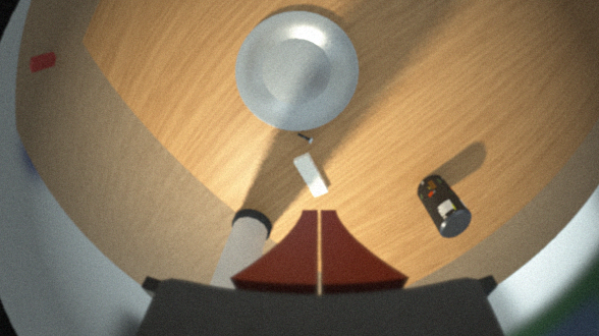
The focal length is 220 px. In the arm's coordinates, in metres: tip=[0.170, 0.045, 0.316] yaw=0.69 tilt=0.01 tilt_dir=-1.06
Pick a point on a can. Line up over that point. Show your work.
Can: at (443, 206)
Going straight down, the gripper lands at: (319, 102)
Gap right in the picture ≈ 0.209 m
Gap up in the picture ≈ -0.143 m
Picture right, in the arm's axes = (cos(yaw), sin(yaw)) = (cos(0.69), sin(0.69)) = (0.771, 0.637)
Picture up, in the arm's axes = (-sin(yaw), cos(yaw)) = (-0.637, 0.771)
Move = gap right × picture right + gap up × picture up = 0.209 × (0.771, 0.637) + (-0.143) × (-0.637, 0.771) = (0.252, 0.023) m
New position = tip + move = (0.170, 0.045) + (0.252, 0.023) = (0.422, 0.068) m
Distance to move = √(0.252² + 0.023²) = 0.253 m
Lined up before moving (within 0.02 m)? 0.253 ≥ 0.02, so no
